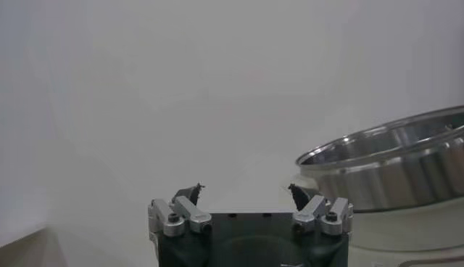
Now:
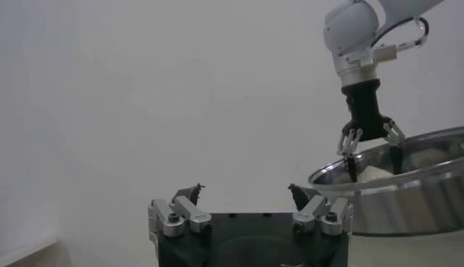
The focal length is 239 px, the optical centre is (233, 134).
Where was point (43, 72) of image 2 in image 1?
[24, 55]
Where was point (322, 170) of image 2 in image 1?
[310, 153]
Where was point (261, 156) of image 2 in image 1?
[251, 141]
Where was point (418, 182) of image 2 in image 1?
[399, 159]
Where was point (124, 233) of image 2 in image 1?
[114, 219]
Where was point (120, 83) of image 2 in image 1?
[107, 66]
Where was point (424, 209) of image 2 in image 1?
[404, 185]
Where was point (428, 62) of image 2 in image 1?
[415, 48]
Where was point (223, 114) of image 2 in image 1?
[213, 99]
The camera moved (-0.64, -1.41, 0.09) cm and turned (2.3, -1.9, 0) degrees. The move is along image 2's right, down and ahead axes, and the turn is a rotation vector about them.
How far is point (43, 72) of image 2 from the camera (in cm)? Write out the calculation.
Same point in image 1: (24, 55)
Lens distortion: small
Without the rotation = (24, 55) rotated by (-2.3, 1.9, 0) degrees = (40, 68)
Disparity in y = 68 - 72 = -4 px, too small to triangulate
Estimated depth ≈ 65.8 cm
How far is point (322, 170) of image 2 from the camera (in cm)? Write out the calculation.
Same point in image 1: (310, 153)
Lens distortion: small
Without the rotation = (310, 153) rotated by (-2.3, 1.9, 0) degrees = (319, 163)
Disparity in y = 163 - 170 = -7 px, too small to triangulate
Estimated depth ≈ 49.5 cm
